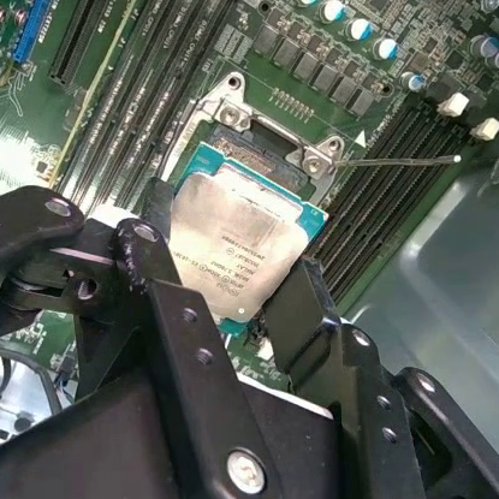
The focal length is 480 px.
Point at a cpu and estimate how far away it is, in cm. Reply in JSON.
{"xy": [245, 238], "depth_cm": 14.5}
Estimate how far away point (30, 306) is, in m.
0.102
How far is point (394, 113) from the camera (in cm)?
22.0
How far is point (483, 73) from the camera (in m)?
0.214
